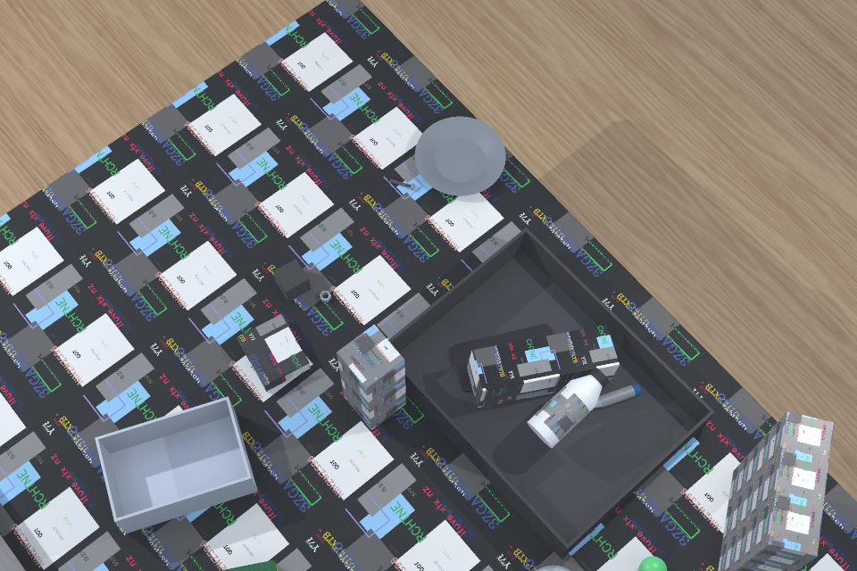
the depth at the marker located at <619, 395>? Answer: about 1.9 m
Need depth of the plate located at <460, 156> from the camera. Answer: about 2.0 m
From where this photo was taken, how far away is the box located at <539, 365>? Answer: about 1.8 m
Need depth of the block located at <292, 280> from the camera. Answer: about 1.9 m
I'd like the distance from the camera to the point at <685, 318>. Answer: about 2.6 m
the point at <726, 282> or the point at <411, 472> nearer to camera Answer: the point at <411, 472>
